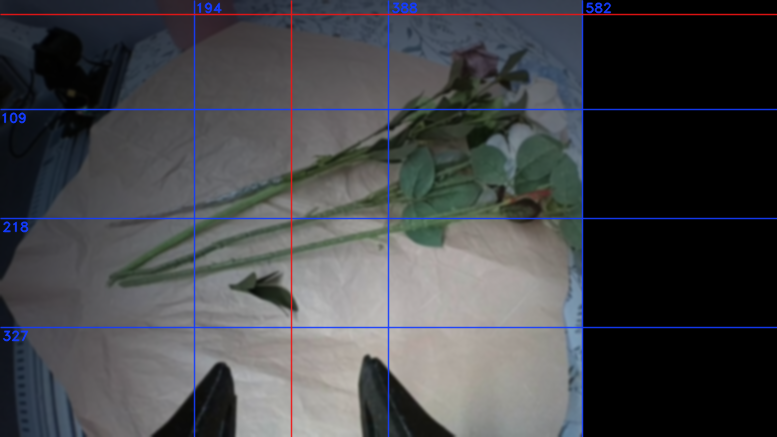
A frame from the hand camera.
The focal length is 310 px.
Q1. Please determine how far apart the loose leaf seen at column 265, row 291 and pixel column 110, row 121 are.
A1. They're about 29 cm apart.

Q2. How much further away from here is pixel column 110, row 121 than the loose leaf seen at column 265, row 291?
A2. by 9 cm

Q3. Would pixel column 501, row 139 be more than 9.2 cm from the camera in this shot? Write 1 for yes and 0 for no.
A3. 1

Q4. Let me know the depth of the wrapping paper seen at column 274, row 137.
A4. Depth: 32 cm.

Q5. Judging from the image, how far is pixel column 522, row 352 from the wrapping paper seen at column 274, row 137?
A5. My estimate is 30 cm.

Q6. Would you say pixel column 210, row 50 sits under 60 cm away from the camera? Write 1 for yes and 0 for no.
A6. 1

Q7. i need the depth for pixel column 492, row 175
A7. 23 cm, roughly.

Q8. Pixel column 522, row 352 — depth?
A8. It's about 16 cm away.

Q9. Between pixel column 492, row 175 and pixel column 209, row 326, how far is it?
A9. Roughly 26 cm.

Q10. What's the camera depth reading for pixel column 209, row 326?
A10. It's about 22 cm away.

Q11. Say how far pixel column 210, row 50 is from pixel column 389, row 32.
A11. Estimated: 26 cm.

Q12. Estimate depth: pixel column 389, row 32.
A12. I'd say 39 cm.

